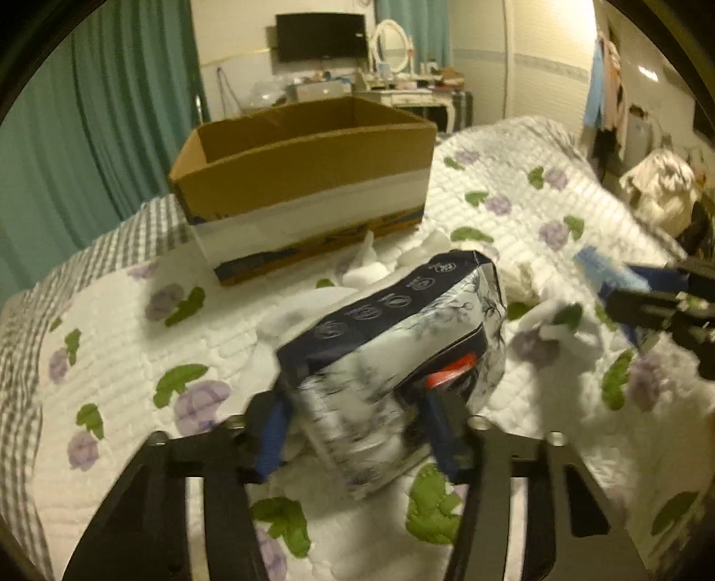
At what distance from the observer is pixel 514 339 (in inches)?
7.02

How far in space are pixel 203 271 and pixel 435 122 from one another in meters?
2.53

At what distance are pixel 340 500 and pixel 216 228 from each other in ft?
0.63

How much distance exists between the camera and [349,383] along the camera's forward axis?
8.4 centimetres

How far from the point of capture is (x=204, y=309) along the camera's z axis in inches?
8.37

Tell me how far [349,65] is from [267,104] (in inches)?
33.85

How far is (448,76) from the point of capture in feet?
5.39

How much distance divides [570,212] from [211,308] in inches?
16.13

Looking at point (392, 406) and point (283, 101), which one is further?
point (283, 101)

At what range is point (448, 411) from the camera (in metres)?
0.08

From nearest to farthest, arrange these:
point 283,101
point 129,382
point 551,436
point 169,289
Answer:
point 551,436 < point 129,382 < point 169,289 < point 283,101

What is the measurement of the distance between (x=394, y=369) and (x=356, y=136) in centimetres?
16.6

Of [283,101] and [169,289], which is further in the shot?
[283,101]

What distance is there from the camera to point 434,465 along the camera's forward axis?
0.389 feet

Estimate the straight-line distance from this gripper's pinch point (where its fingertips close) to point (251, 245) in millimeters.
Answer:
134

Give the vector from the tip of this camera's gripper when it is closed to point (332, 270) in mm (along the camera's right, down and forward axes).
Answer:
(-19, -61, 109)

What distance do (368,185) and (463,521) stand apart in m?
0.22

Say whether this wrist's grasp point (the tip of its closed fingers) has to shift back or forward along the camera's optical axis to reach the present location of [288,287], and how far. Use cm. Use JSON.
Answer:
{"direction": "forward", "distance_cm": 9.7}

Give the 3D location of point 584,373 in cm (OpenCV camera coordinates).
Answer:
(17.9, 5.6, 15.3)

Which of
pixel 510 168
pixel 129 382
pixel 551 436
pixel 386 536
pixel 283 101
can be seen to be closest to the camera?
pixel 551 436

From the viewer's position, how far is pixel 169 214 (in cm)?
32.7

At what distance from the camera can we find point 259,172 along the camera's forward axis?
0.538 feet

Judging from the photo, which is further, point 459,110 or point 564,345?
point 459,110

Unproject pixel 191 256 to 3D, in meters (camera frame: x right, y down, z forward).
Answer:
(-0.177, -0.048, 0.260)

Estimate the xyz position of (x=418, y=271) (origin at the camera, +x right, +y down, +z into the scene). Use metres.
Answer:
(0.027, -0.012, 0.112)

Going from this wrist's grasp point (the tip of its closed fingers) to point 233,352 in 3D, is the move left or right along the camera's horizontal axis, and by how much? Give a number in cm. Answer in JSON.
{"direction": "left", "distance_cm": 8.8}

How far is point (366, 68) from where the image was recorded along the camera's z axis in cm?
162.2
